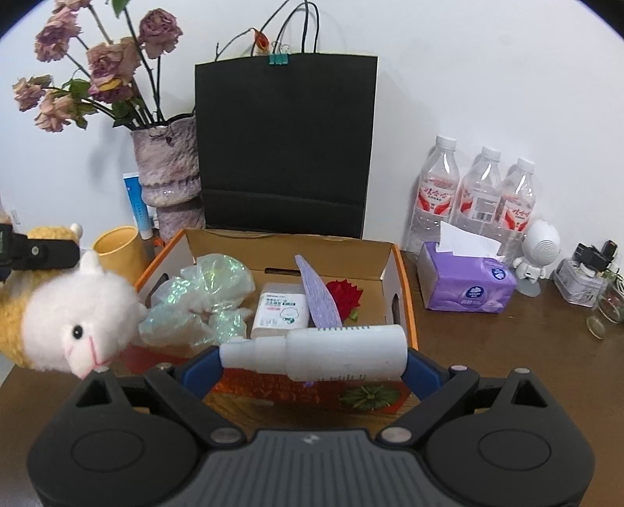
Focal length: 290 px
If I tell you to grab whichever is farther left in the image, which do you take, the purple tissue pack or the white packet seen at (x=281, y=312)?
The white packet
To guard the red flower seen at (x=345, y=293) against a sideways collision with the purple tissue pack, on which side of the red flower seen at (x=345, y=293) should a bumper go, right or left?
Right
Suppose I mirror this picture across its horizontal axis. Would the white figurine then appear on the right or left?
Right
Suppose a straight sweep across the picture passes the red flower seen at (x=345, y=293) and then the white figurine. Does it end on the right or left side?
Right
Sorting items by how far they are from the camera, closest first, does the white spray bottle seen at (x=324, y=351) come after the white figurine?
No
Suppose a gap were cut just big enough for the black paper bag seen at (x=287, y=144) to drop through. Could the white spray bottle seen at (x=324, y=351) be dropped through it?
Yes
